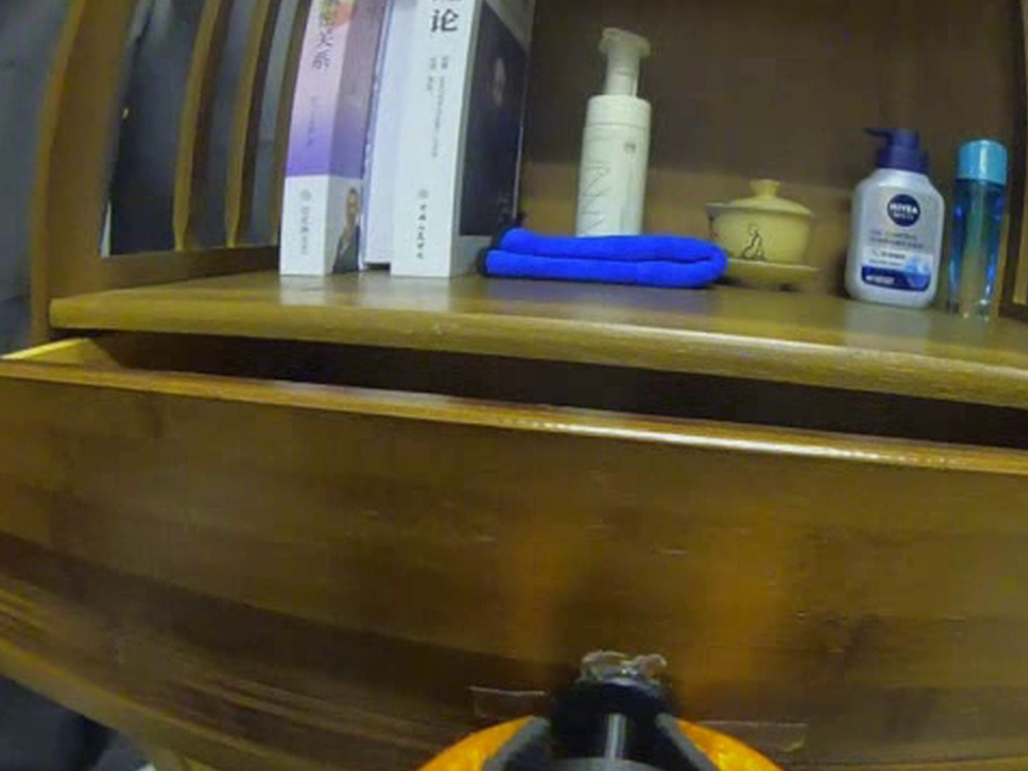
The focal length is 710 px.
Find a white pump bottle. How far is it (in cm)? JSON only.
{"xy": [616, 115], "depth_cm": 40.3}
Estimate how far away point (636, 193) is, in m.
0.42
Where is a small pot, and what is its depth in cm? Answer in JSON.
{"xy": [761, 223], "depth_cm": 42.3}
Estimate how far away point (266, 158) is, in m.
0.35
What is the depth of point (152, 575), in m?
0.15
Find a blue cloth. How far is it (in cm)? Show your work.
Pixel: (636, 262)
Endpoints: (487, 253), (724, 263)
Apparent span = sqrt((724 - 487)^2 + (263 - 253)^2) = 237 px
Real span ≈ 13.2 cm
Depth = focal length * real span / apparent span = 710 * 13.2 / 237 = 39.5 cm
